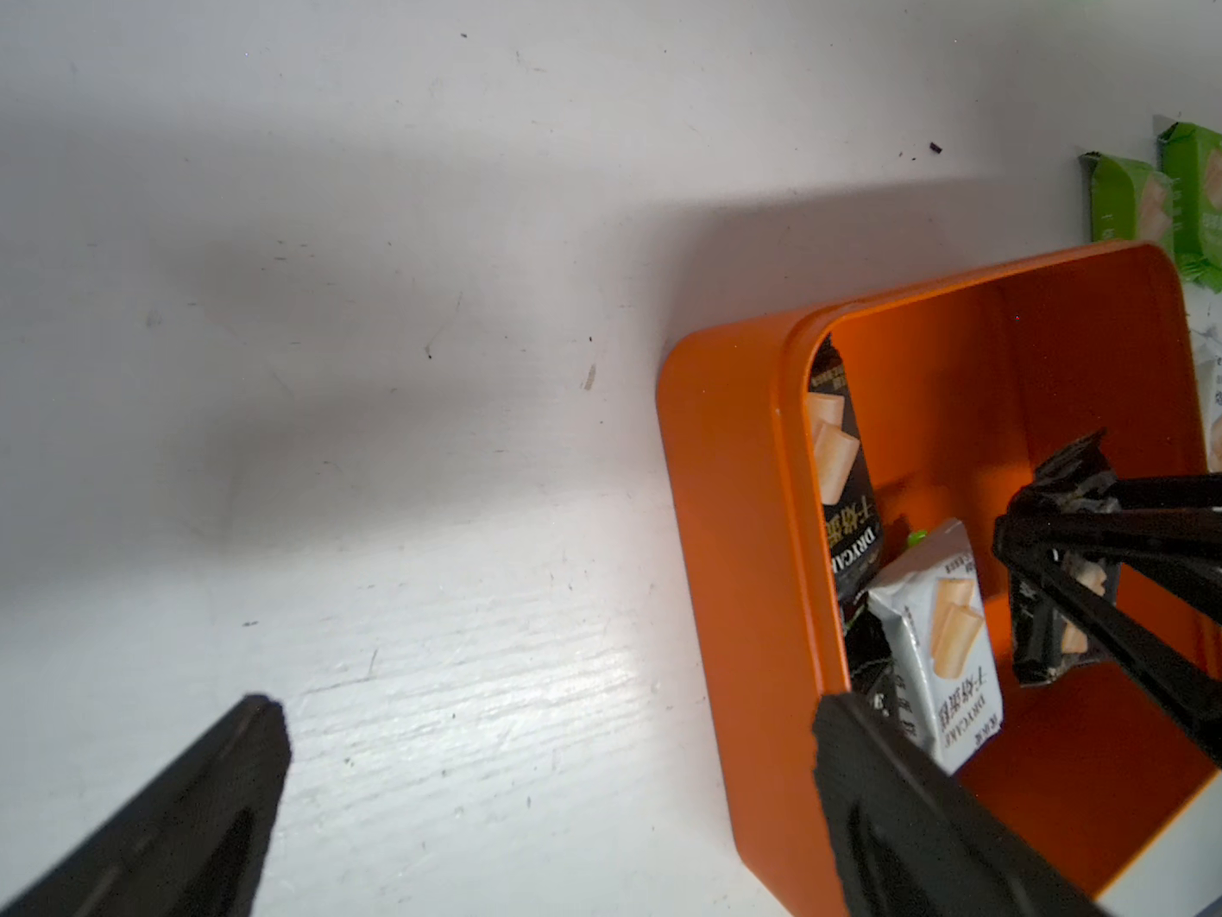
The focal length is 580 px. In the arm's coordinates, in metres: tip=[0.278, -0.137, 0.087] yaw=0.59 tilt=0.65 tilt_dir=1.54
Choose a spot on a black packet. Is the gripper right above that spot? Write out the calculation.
Black packet: pixel (1073, 483)
Where the gripper would land: (450, 592)
Error right in the image: about 0.217 m
Error up in the image: about 0.022 m
Image right, in the arm's axes = (cos(yaw), sin(yaw)) = (cos(0.59), sin(0.59)) = (0.831, 0.556)
Image up, in the arm's axes = (-sin(yaw), cos(yaw)) = (-0.556, 0.831)
Move = error right * image right + error up * image up = 0.217 * (0.831, 0.556) + 0.022 * (-0.556, 0.831) = (0.168, 0.139) m
Target = tip + move = (0.278, -0.137) + (0.168, 0.139) = (0.446, 0.002) m
Distance to move = sqrt(0.168^2 + 0.139^2) = 0.218 m
Lined up (within 0.02 m)? 0.218 >= 0.02, so no
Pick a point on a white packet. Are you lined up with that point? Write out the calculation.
White packet: pixel (922, 595)
Where the gripper would land: (450, 592)
Error right in the image: about 0.146 m
Error up in the image: about -0.009 m
Image right, in the arm's axes = (cos(yaw), sin(yaw)) = (cos(0.59), sin(0.59)) = (0.831, 0.556)
Image up, in the arm's axes = (-sin(yaw), cos(yaw)) = (-0.556, 0.831)
Move = error right * image right + error up * image up = 0.146 * (0.831, 0.556) + (-0.009) * (-0.556, 0.831) = (0.126, 0.074) m
Target = tip + move = (0.278, -0.137) + (0.126, 0.074) = (0.404, -0.063) m
Distance to move = sqrt(0.126^2 + 0.074^2) = 0.146 m
Lined up (within 0.02 m)? 0.146 >= 0.02, so no
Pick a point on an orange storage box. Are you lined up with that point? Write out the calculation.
Orange storage box: pixel (998, 361)
Where the gripper would land: (450, 592)
Error right in the image: about 0.242 m
Error up in the image: about 0.067 m
Image right, in the arm's axes = (cos(yaw), sin(yaw)) = (cos(0.59), sin(0.59)) = (0.831, 0.556)
Image up, in the arm's axes = (-sin(yaw), cos(yaw)) = (-0.556, 0.831)
Move = error right * image right + error up * image up = 0.242 * (0.831, 0.556) + 0.067 * (-0.556, 0.831) = (0.164, 0.190) m
Target = tip + move = (0.278, -0.137) + (0.164, 0.190) = (0.442, 0.053) m
Distance to move = sqrt(0.164^2 + 0.190^2) = 0.251 m
Lined up (within 0.02 m)? 0.251 >= 0.02, so no
